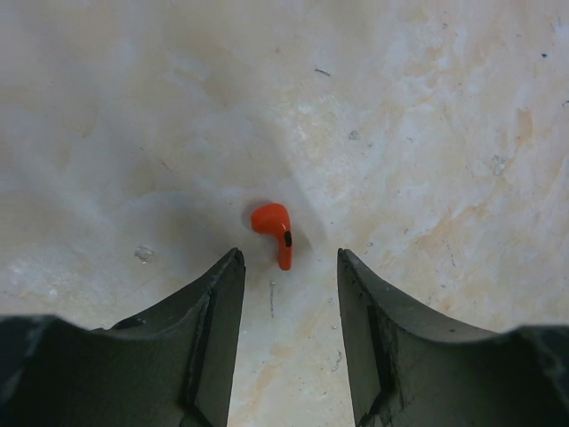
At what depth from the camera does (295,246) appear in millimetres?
161

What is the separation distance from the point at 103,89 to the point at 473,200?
0.19 meters

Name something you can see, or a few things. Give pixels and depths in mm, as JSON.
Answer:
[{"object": "small red earbud", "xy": [274, 229], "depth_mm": 149}]

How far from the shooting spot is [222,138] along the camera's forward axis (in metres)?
0.14

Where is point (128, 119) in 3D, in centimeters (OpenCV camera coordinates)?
(-5.9, -3.5, 12.6)

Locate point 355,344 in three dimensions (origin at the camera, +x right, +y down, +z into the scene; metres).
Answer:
(0.021, 0.041, 0.108)

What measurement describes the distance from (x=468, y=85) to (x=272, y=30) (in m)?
0.10

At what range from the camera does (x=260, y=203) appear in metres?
0.15

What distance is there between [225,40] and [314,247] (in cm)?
9.6

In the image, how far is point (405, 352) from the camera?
6.0cm

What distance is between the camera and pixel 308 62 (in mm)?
143

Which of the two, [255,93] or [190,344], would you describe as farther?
[255,93]

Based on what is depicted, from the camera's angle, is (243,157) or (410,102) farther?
(410,102)

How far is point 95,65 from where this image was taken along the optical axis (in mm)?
119

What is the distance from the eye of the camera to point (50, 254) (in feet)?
0.42

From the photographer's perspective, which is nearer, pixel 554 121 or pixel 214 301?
pixel 214 301

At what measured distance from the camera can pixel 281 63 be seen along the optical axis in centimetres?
14.0

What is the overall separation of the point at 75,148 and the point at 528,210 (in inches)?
9.40
